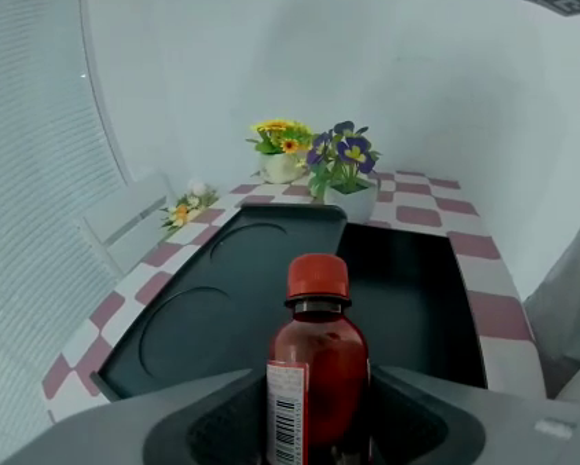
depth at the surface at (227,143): 75 centimeters.
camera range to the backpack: No backpack in this image.
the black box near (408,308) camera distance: 20 centimeters.
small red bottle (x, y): (316,385)
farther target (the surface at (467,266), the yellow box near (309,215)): Not in this picture.
